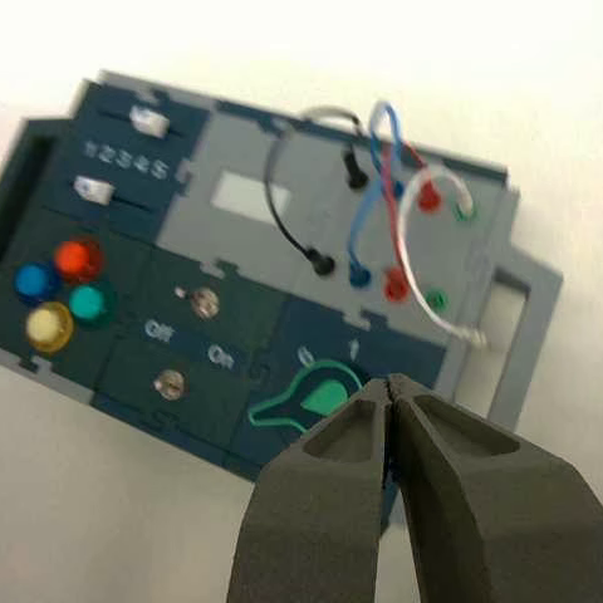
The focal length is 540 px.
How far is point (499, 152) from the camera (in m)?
0.40
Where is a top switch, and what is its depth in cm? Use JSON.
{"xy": [147, 119], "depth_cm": 35.3}
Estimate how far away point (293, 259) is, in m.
0.33
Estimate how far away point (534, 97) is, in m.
0.40
